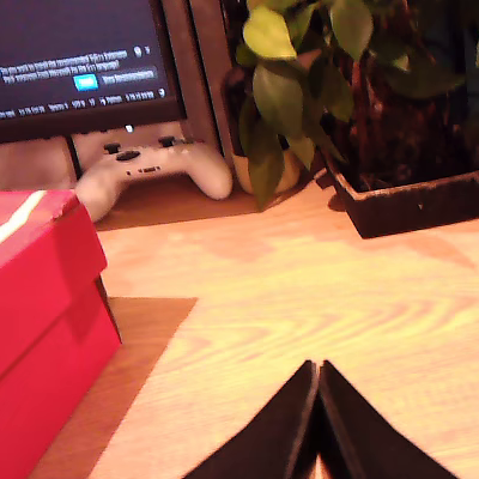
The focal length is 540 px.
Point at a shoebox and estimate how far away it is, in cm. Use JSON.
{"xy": [18, 337], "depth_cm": 26.4}
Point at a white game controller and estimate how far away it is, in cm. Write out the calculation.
Location: (98, 189)
Edge pixels: (76, 187), (225, 161)
Apparent span = sqrt((225 - 76)^2 + (187 - 161)^2) = 151 px
Physical span ≈ 14.6 cm
Distance from the camera = focal length * physical span / apparent span = 540 * 14.6 / 151 = 52.2 cm
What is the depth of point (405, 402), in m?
0.292
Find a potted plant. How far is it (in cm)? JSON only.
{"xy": [356, 82], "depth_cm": 45.3}
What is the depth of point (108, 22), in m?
0.390
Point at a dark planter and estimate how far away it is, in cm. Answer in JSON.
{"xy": [460, 198], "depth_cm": 43.3}
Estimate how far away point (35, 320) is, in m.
0.275
